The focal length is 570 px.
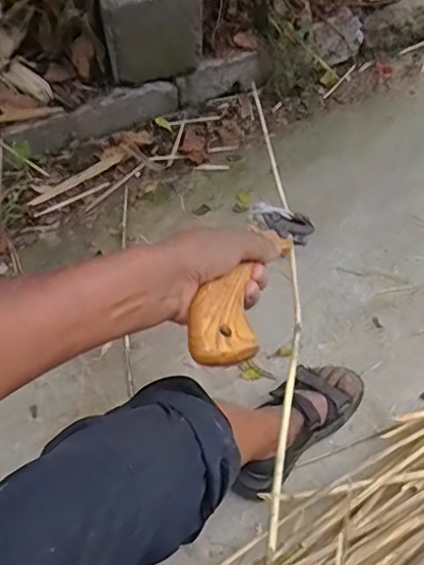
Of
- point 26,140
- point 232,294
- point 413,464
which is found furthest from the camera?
point 26,140

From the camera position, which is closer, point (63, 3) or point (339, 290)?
point (339, 290)

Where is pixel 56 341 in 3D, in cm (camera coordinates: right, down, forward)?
(-10.6, 4.0, 38.9)

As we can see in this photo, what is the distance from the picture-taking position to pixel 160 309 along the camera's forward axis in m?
0.431

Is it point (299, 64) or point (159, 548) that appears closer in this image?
point (159, 548)

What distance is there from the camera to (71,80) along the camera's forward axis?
54.47 inches

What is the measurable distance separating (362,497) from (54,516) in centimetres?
52.8

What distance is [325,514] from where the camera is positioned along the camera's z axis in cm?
81.8

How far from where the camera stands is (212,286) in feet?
1.461

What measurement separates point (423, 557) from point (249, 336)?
56.0 cm

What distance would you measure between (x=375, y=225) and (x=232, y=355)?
936mm

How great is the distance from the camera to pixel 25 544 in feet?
1.311

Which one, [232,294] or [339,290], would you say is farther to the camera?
[339,290]

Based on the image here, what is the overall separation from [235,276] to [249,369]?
1.873 feet

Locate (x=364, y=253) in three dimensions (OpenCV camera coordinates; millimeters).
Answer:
(313, -58, 1188)

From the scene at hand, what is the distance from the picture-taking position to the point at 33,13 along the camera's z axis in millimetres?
1337

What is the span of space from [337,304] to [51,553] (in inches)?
31.49

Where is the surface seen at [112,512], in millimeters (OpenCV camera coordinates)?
(-74, 171, 418)

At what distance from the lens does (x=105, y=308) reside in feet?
1.330

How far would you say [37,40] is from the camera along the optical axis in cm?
137.9

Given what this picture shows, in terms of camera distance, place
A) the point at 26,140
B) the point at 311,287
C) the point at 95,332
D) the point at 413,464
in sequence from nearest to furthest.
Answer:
the point at 95,332 < the point at 413,464 < the point at 311,287 < the point at 26,140

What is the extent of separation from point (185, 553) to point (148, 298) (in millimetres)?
539

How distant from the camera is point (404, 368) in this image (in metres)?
1.021
